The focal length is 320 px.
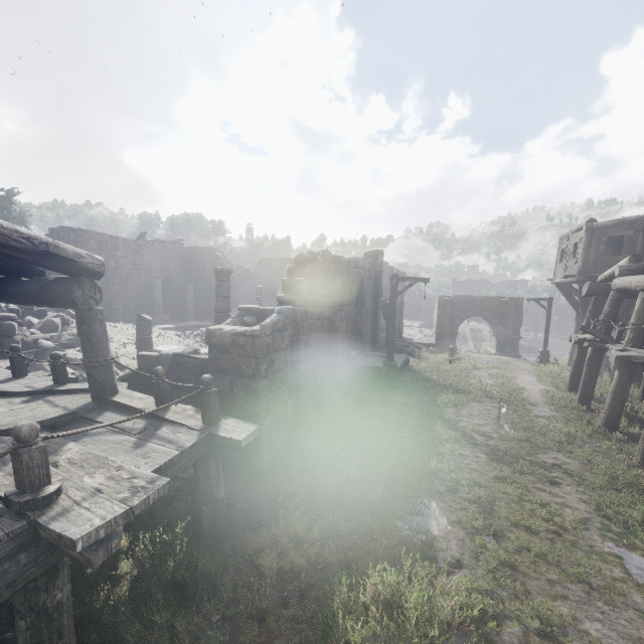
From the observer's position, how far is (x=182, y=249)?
1226 inches

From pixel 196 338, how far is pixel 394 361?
41.4ft

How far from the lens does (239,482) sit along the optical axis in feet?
22.1

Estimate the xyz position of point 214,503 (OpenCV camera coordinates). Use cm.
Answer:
(-170, 289, 512)

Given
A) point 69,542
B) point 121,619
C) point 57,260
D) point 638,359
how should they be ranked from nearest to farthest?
point 69,542 < point 121,619 < point 57,260 < point 638,359

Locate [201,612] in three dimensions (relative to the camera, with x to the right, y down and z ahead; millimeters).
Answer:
(-1517, 3663, 4062)

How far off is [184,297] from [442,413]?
2796 cm

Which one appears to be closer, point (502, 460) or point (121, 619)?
point (121, 619)

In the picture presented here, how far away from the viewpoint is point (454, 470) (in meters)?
7.15

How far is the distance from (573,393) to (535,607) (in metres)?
12.7

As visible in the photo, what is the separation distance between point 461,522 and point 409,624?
8.30ft

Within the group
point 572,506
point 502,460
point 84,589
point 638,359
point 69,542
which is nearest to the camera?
point 69,542

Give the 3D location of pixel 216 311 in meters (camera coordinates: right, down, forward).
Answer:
(-3.49, -0.35, 10.68)

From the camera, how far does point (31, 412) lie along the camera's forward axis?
5336 mm

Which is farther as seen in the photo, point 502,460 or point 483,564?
point 502,460

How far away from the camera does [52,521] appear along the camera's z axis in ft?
9.57

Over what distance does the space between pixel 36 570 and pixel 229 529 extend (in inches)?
115

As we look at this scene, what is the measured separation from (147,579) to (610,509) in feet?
24.8

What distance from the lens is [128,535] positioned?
512 centimetres

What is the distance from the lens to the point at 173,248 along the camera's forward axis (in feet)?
98.6

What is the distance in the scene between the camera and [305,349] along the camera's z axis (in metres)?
9.73

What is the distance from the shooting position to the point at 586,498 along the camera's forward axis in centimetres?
634

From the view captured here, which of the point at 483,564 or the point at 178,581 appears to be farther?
the point at 483,564
